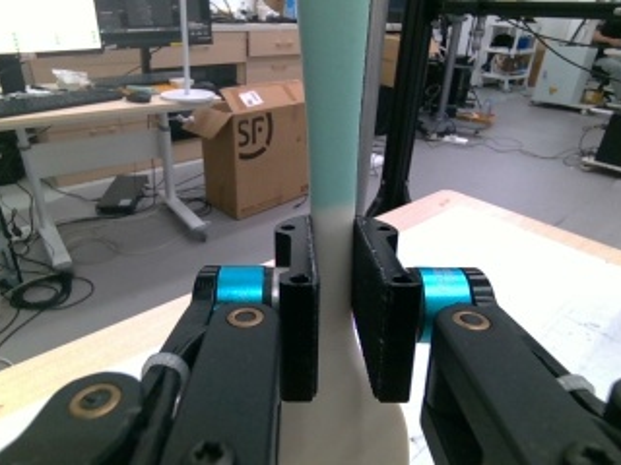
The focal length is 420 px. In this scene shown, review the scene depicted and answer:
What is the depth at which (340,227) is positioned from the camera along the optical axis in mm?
96

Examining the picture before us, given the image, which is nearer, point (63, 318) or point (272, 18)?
point (63, 318)

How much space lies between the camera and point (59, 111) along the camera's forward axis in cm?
133.5

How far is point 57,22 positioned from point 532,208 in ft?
8.00

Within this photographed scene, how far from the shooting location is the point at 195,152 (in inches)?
109.16

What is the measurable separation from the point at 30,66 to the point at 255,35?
154.9cm

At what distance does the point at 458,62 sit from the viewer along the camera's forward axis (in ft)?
13.21

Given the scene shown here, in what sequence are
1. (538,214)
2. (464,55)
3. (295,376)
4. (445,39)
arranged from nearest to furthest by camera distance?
(295,376) → (538,214) → (445,39) → (464,55)

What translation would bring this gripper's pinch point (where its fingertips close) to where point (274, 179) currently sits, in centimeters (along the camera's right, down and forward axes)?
(-19.2, -28.0, 204.4)

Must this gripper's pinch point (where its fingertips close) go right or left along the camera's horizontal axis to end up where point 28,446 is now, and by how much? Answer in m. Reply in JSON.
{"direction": "left", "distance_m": 0.037}

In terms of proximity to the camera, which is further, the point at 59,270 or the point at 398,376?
the point at 59,270

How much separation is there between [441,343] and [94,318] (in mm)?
1520

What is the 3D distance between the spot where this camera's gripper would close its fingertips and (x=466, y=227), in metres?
0.70

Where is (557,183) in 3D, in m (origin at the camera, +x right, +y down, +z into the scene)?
(1.627, -0.326, 2.837)

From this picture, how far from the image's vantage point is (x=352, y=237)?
98 millimetres

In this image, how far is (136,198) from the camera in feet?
7.00

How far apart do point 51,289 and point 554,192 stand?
277.6 centimetres

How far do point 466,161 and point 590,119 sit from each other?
2359mm

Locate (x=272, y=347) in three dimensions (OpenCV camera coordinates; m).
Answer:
(-0.006, 0.017, 0.062)

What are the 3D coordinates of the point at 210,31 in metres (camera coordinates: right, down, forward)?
(-0.441, -0.885, 1.821)

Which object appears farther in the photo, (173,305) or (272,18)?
(272,18)

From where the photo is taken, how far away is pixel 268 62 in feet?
9.43

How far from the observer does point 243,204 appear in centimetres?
206.5

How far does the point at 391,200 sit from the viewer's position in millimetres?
1717

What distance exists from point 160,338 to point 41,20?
1.41 meters

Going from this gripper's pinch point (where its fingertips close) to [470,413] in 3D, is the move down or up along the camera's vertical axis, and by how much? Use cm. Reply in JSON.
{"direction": "down", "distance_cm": 1.8}

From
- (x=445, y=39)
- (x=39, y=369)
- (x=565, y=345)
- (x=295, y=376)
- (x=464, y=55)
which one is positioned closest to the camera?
(x=295, y=376)
